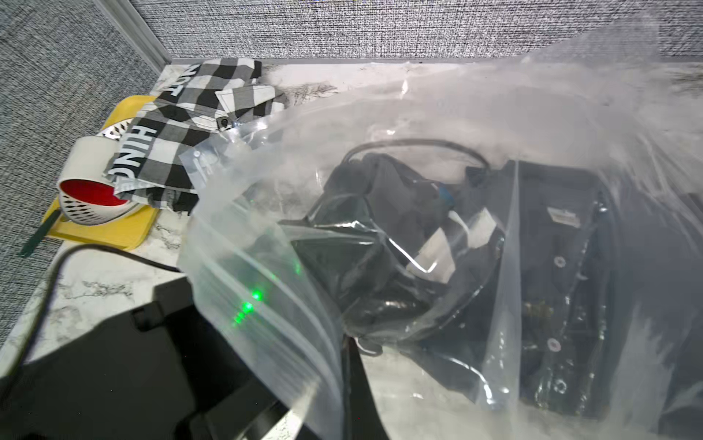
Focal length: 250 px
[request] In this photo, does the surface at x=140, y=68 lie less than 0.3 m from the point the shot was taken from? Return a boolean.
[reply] false
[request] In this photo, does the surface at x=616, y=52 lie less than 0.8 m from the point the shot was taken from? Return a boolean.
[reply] true
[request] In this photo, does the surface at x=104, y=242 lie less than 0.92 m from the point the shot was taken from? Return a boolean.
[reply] true
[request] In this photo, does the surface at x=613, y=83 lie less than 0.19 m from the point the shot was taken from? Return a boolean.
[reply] false
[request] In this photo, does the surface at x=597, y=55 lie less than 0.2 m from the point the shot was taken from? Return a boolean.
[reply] false
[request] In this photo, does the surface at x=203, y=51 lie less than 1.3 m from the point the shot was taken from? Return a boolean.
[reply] true
